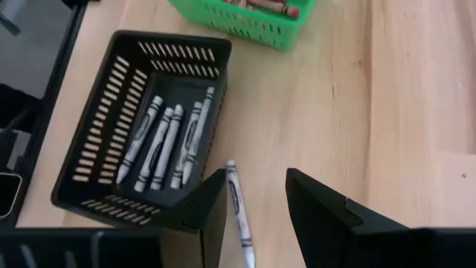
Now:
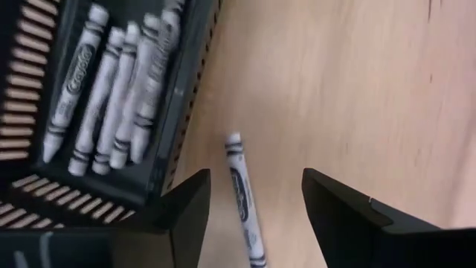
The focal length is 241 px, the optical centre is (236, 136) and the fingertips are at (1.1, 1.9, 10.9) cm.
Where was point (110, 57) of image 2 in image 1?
[164, 122]
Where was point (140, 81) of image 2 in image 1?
[188, 134]
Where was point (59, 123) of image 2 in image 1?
[129, 159]
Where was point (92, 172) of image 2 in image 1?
[150, 189]
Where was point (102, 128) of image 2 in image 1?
[158, 161]
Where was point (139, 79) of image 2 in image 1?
[188, 133]
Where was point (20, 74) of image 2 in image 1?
[119, 127]
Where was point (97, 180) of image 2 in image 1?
[154, 195]
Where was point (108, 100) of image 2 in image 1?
[163, 145]
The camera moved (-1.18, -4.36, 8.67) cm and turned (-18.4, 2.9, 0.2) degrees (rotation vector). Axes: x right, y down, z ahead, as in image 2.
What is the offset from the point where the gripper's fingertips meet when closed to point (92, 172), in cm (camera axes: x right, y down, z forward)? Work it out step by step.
In image 1: (150, 189)
Lens distortion: small
With the camera's turn undone = (150, 189) rotated by (18.4, -2.9, -0.2) degrees = (138, 111)
Disparity in y = 111 - 172 = -61 px
Pixels from centre = 111 - 136 = -25 px
Depth = (focal length * move down - pixels from centre * move ahead) / disparity = (241 * (-4.36) - (-25) * 8.67) / (-61) = (-1050.76 - (-216.75)) / (-61) = -834.01 / (-61) = 13.7 cm
Right of the camera = (x - centre x) * depth / focal length = (92 - 236) * 13.7 / 241 = -8.2 cm
Down from the camera = (y - centre y) * depth / focal length = (172 - 136) * 13.7 / 241 = 2.0 cm
From the fingertips = (right, down, depth) - fingertips = (-8.2, 2.0, 13.7) - (1.1, 1.9, 10.9) = (-9.3, 0.1, 2.8) cm
If I closed now, would that point be between the fingertips? no
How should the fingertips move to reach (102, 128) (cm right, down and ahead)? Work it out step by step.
In image 1: (158, 161)
Lens distortion: small
With the camera's turn undone = (158, 161) rotated by (18.4, -2.9, -0.2) degrees = (143, 83)
Disparity in y = 83 - 128 = -45 px
Pixels from centre = 83 - 136 = -53 px
Depth = (focal length * move down - pixels from centre * move ahead) / disparity = (241 * (-4.36) - (-53) * 8.67) / (-45) = (-1050.76 - (-459.51)) / (-45) = -591.25 / (-45) = 13.1 cm
Right of the camera = (x - centre x) * depth / focal length = (102 - 236) * 13.1 / 241 = -7.3 cm
Down from the camera = (y - centre y) * depth / focal length = (128 - 136) * 13.1 / 241 = -0.4 cm
From the fingertips = (right, down, depth) - fingertips = (-7.3, -0.4, 13.1) - (1.1, 1.9, 10.9) = (-8.4, -2.3, 2.2) cm
If I closed now, would that point be between the fingertips? no
